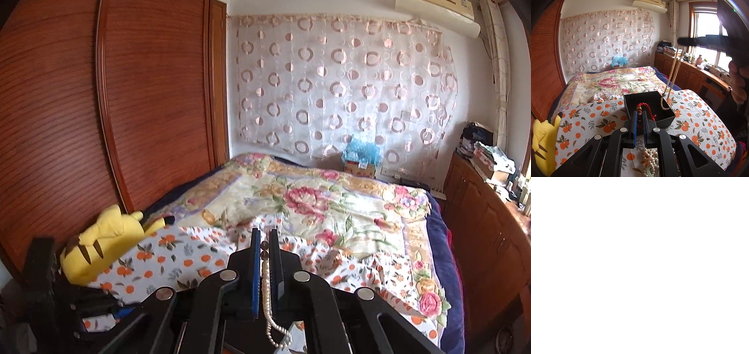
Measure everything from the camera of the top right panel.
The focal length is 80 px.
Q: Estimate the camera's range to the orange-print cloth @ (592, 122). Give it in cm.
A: Roughly 23 centimetres.
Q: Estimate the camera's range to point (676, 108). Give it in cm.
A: Roughly 32 centimetres.
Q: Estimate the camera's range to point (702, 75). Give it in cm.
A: Roughly 104 centimetres.
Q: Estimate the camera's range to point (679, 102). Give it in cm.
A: Roughly 35 centimetres.
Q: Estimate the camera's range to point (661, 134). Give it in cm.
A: Roughly 7 centimetres.
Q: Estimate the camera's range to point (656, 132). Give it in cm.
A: Roughly 7 centimetres.
